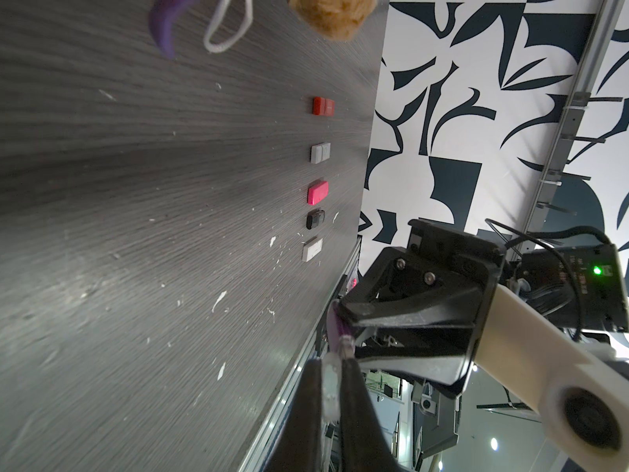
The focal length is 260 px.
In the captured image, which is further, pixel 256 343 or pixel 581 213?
pixel 581 213

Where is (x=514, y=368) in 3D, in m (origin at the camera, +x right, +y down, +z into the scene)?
(0.111, 0.068, 0.142)

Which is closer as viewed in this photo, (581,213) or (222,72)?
(222,72)

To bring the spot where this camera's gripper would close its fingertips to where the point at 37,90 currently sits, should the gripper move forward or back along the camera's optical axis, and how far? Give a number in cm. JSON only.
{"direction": "back", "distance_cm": 1.7}

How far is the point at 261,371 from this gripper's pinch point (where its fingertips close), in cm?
21.2

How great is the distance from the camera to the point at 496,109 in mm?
627

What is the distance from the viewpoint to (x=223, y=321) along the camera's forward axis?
19.6cm

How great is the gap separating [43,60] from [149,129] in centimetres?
3.6

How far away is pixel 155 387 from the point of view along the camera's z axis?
14.8 centimetres

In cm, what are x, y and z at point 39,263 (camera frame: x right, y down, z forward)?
(-8.8, 0.8, 8.9)

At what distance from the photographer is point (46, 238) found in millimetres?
89

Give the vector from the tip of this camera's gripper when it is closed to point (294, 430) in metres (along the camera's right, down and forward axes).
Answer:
(-0.009, -0.004, -0.032)

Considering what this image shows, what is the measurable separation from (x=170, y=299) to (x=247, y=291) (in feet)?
0.268

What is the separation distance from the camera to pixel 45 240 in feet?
0.293

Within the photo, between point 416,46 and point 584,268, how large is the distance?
2.213 feet

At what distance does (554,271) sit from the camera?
18.1 centimetres

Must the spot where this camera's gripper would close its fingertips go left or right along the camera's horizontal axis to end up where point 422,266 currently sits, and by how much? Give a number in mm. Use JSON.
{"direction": "right", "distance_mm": 63}

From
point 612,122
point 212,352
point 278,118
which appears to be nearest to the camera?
point 212,352

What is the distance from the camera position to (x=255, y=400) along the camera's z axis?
0.928 feet

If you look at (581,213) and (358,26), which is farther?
(581,213)

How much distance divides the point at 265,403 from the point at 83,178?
0.971ft

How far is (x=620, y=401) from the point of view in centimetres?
9.5

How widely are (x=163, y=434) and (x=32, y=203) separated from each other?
0.139m

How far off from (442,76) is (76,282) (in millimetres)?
790

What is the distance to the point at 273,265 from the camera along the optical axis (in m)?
0.259

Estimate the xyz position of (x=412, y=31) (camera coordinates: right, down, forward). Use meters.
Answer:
(0.248, -0.484, 0.639)

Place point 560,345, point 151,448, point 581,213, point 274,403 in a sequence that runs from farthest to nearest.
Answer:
point 581,213, point 274,403, point 151,448, point 560,345
